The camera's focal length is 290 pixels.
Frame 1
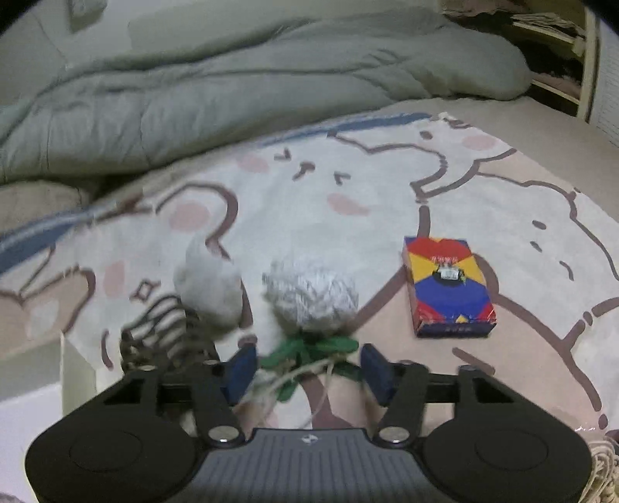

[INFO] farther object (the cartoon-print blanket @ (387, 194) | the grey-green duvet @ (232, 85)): The grey-green duvet.
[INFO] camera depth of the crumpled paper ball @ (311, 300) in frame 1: 159 millimetres.
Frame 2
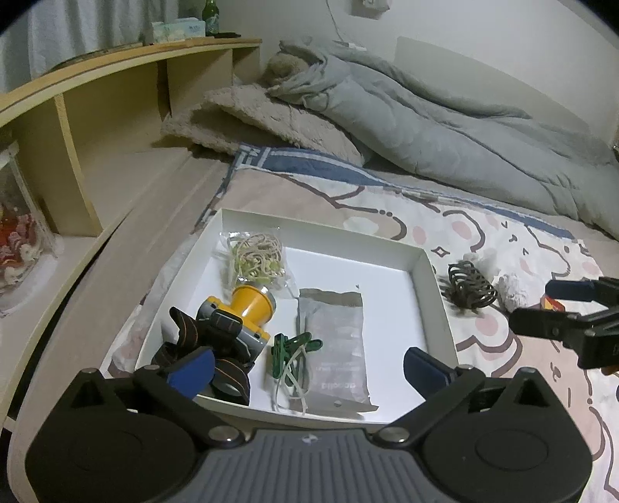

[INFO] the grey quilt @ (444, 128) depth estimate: 710 millimetres.
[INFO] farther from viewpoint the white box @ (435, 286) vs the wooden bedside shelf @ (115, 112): The wooden bedside shelf.
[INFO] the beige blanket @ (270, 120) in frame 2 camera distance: 568 millimetres.
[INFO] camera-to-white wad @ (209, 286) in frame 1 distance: 183 millimetres.
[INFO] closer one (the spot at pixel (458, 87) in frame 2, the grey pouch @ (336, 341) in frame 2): The grey pouch @ (336, 341) in frame 2.
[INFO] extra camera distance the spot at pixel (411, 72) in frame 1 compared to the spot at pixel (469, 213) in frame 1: 295 millimetres.
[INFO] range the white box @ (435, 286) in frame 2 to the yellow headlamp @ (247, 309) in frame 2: 249 millimetres.
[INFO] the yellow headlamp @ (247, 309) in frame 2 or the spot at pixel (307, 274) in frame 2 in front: The yellow headlamp @ (247, 309) in frame 2.
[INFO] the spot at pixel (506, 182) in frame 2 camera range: 676 millimetres.
